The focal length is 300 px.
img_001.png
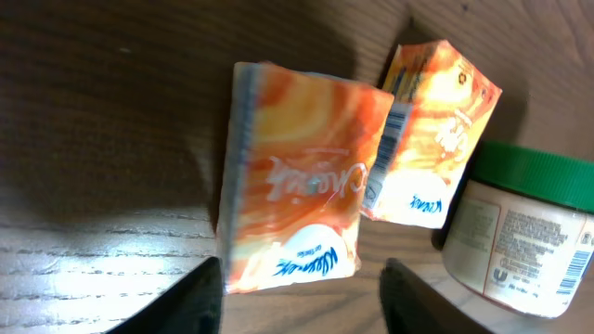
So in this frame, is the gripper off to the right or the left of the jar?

Left

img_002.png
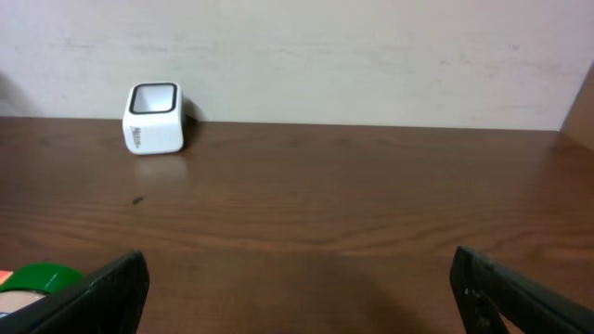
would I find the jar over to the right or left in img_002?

Left

